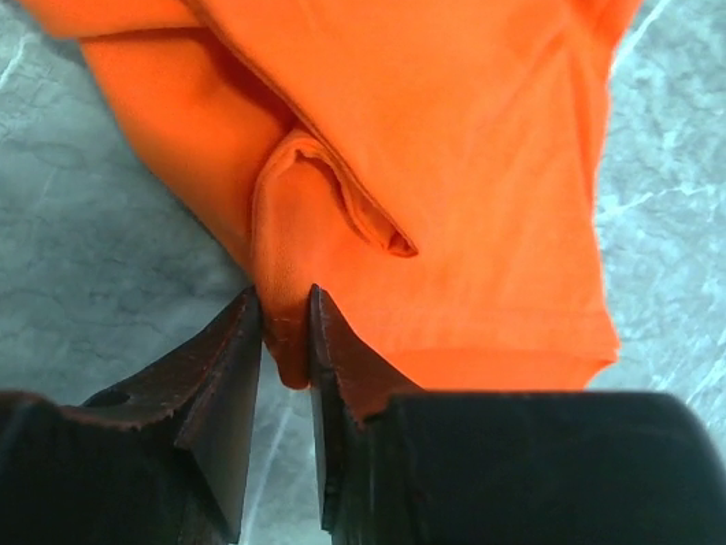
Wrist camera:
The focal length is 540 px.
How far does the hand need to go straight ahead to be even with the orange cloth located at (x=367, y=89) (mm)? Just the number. 49
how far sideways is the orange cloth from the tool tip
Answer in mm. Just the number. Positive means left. -23
